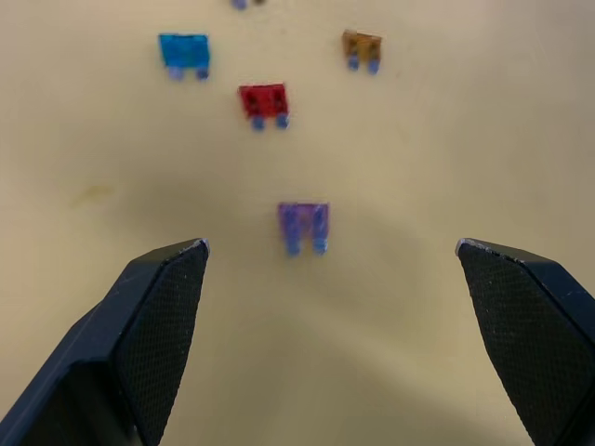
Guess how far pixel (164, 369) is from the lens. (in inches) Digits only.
2.8
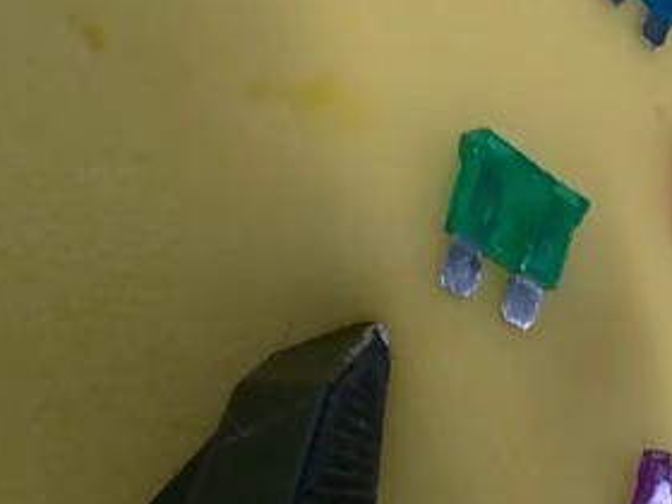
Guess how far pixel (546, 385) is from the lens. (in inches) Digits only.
4.5
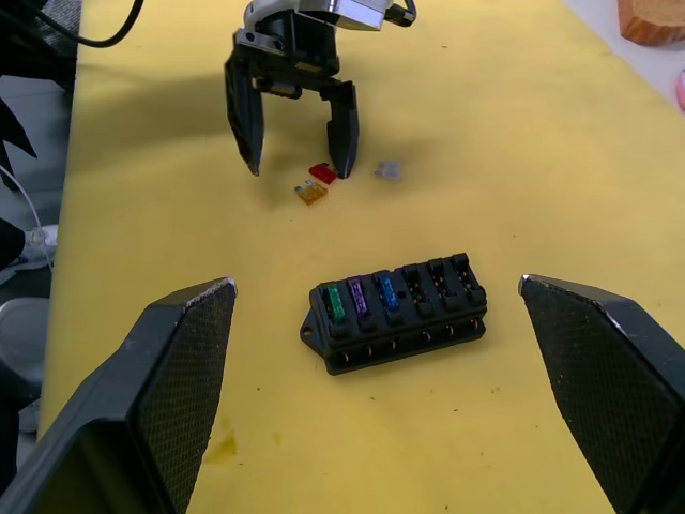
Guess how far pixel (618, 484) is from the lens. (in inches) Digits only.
2.7
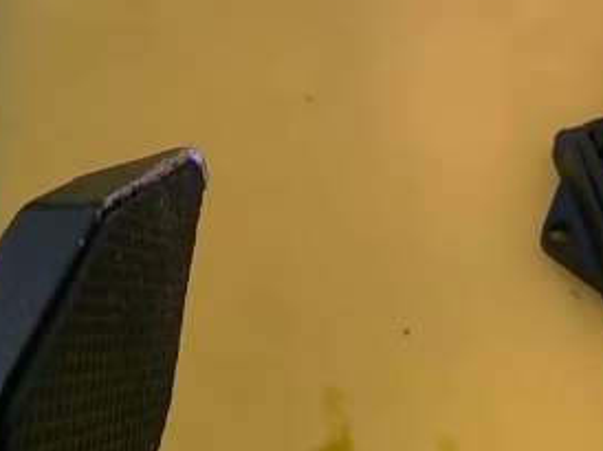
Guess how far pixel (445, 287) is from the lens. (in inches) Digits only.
8.0
